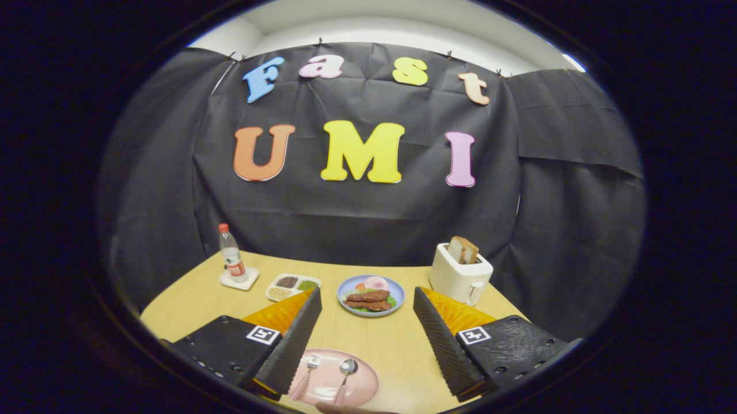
Input: For this image, is the white toaster at column 459, row 277 less than 330 mm away from the camera? True or false?
Output: false
Input: In terms of distance from the camera, does the wooden table at column 397, row 345 exceed the white divided tray at column 292, row 286? True or false?
Output: false
Input: Find the distance between the spot at column 285, row 282 and the wooden table at column 397, row 345. A rough figure will do.
Output: 403 mm
Input: From the camera, how far is the blue plate at column 399, row 297? A rough figure will do.
Output: 503 mm
Input: Between the spot at column 299, row 204 and the spot at column 285, row 282, which is nearer the lens?
Output: the spot at column 285, row 282
Input: I'd like the distance from the camera to the spot at column 420, row 272. A rough figure will do.
Output: 683 mm
Input: How far from the camera would you say the spot at column 228, row 289 is? A rough figure will do.
Output: 406 mm
